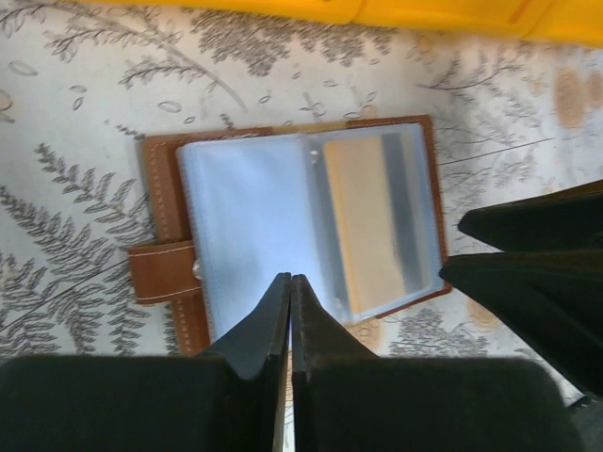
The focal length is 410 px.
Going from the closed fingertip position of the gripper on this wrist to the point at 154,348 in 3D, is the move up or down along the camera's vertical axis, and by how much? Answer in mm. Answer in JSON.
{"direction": "down", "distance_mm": 30}

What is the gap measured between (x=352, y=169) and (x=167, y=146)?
87 millimetres

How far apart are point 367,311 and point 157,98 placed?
138 millimetres

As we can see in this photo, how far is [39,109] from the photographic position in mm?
144

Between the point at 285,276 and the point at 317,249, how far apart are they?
0.05m

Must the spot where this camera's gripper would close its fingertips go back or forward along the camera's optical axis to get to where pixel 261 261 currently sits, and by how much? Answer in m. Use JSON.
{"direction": "forward", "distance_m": 0.023}

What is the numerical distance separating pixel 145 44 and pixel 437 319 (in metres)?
0.21

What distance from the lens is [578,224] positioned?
0.18 meters

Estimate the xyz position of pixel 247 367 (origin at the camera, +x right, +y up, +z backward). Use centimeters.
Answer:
(-0.9, -2.4, -6.8)

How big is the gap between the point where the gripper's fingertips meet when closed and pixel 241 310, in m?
0.03

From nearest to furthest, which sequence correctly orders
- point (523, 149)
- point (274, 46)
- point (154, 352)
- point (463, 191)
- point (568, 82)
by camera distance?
1. point (154, 352)
2. point (274, 46)
3. point (463, 191)
4. point (523, 149)
5. point (568, 82)

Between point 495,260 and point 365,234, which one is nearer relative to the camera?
point 495,260

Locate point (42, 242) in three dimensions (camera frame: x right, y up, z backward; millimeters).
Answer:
(-94, -6, -145)

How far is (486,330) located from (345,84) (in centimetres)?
18.1

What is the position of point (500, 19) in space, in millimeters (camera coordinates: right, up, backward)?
(105, 109, -214)

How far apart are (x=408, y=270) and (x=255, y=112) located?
0.373 feet

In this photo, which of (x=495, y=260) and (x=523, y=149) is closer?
(x=495, y=260)

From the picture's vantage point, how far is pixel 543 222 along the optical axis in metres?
0.19

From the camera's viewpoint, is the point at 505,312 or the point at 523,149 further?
the point at 523,149

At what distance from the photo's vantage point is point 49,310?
0.478 ft

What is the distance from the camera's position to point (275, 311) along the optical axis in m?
0.10

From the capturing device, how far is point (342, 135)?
0.20 m

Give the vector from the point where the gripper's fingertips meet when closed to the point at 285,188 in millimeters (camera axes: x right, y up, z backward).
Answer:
(-3, 37, -30)

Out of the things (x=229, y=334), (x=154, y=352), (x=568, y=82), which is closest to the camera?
(x=229, y=334)

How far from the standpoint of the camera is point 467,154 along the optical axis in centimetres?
25.4

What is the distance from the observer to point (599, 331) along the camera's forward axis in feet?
0.51

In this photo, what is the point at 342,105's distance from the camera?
208mm
